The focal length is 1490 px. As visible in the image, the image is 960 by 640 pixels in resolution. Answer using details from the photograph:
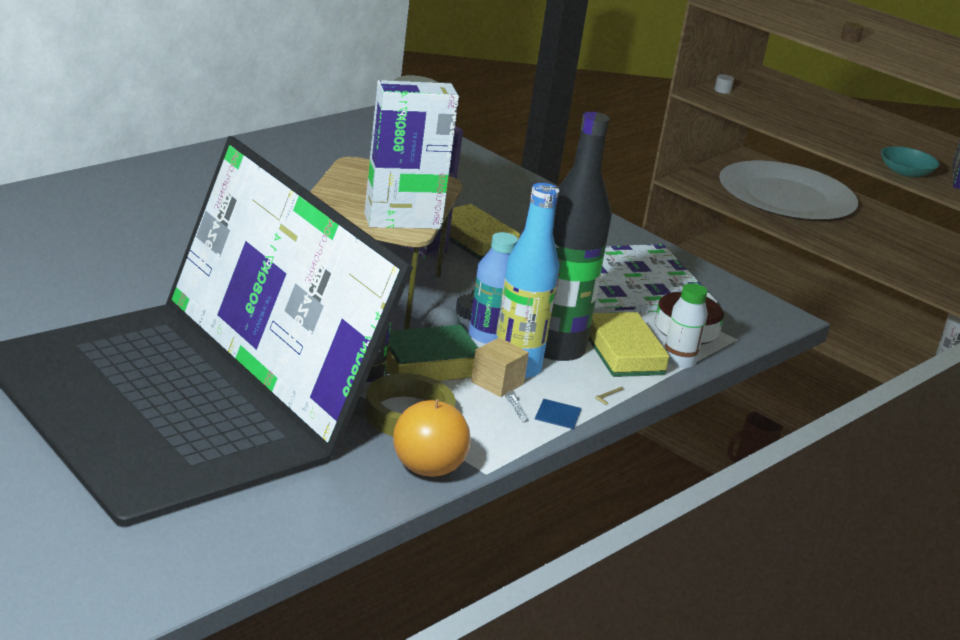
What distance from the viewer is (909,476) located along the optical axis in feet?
4.833

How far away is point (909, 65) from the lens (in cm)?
248.8

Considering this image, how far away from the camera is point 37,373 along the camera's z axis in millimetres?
1603

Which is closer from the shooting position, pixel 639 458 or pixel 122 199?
pixel 122 199

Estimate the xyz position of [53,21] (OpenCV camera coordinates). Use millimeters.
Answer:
(-566, -396, 1972)

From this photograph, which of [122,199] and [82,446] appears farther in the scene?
[122,199]

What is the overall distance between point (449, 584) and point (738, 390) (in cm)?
72.2

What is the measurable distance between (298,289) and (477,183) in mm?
685

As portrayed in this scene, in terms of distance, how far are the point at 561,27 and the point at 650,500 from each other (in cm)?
133.9

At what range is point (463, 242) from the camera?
6.648 ft

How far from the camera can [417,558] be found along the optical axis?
2.582m

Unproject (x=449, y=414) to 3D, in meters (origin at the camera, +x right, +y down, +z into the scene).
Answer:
(-0.031, 0.097, 1.525)

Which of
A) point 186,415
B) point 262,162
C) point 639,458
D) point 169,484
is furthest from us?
point 639,458

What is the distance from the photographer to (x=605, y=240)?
1743 millimetres

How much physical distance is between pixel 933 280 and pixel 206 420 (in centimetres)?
150.0

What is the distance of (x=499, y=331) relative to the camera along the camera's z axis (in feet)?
5.712

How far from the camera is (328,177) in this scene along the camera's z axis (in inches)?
72.97
